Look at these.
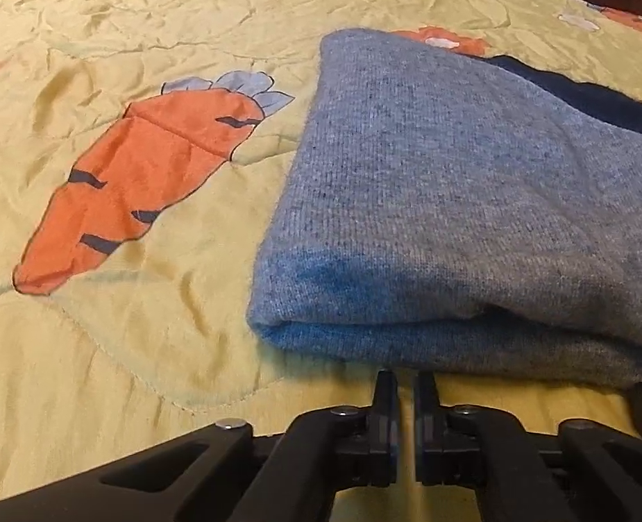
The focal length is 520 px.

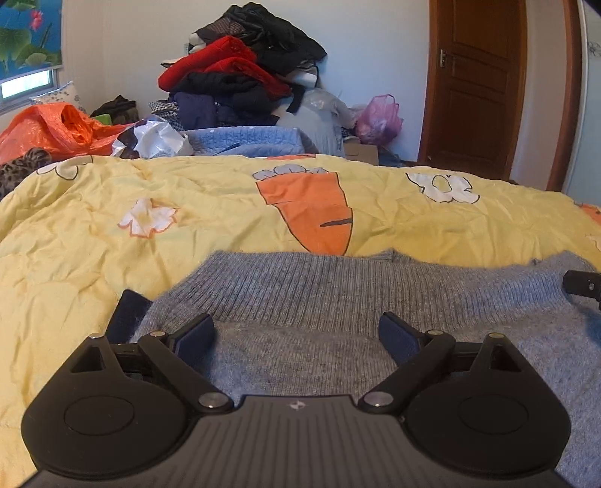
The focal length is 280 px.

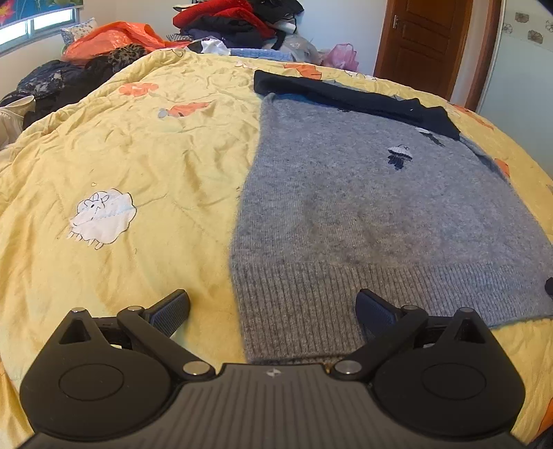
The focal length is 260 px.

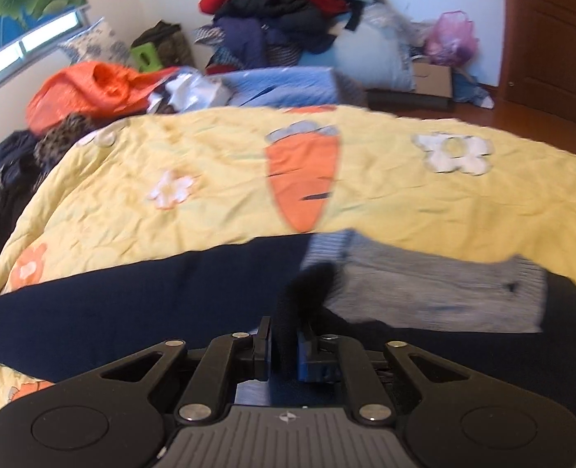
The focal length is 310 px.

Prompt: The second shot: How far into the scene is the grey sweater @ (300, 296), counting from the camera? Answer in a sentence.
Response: It's about 6.5 inches away.

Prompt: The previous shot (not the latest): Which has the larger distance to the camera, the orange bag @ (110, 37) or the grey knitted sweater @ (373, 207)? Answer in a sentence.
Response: It would be the orange bag.

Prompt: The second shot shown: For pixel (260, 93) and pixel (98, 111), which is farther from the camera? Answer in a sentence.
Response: That would be pixel (98, 111).

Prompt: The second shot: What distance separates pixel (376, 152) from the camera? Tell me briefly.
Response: Depth: 63.4 inches.

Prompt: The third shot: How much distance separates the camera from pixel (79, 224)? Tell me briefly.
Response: Depth: 6.8 inches.

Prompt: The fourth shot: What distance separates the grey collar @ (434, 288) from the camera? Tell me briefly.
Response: 8.7 inches.

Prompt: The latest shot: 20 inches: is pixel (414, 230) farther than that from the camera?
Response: nope

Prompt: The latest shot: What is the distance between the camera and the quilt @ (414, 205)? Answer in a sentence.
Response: It's 10.9 inches away.

